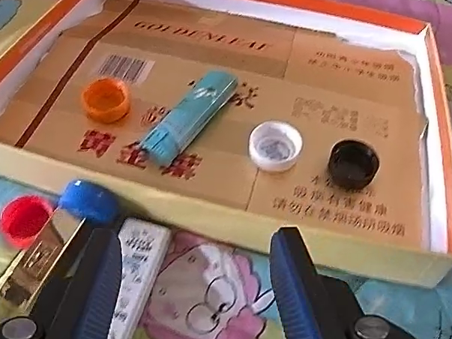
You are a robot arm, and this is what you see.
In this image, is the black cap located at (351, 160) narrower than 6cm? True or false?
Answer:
true
